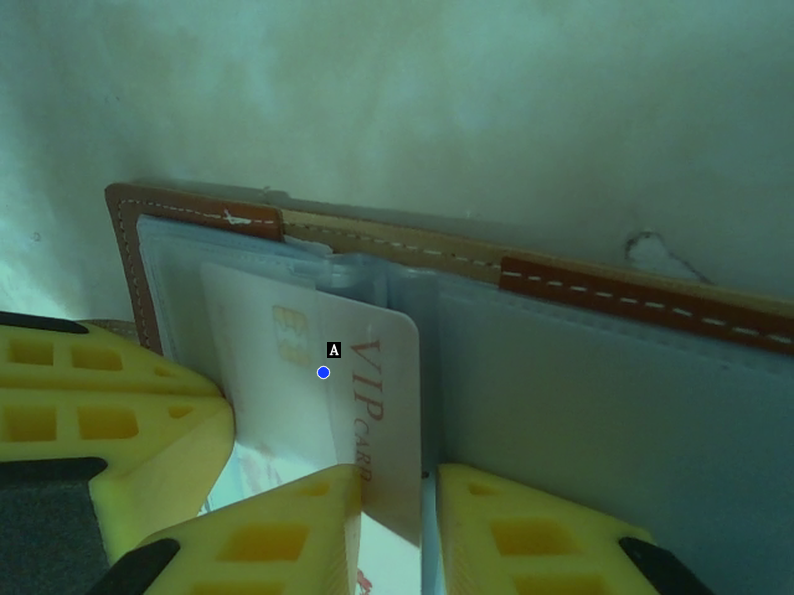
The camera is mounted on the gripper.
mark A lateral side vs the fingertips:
Left
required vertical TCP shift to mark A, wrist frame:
Up: 0.02 meters
